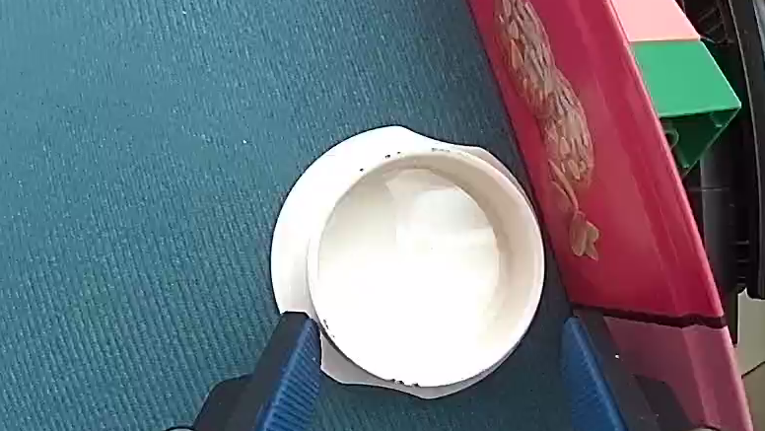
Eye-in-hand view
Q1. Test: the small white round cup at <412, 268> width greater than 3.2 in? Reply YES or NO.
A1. NO

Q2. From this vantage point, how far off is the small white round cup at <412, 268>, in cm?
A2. The depth is 12.0 cm.

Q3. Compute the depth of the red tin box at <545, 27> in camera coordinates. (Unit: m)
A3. Approximately 0.111 m.

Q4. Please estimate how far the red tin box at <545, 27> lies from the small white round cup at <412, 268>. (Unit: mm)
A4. About 54 mm.

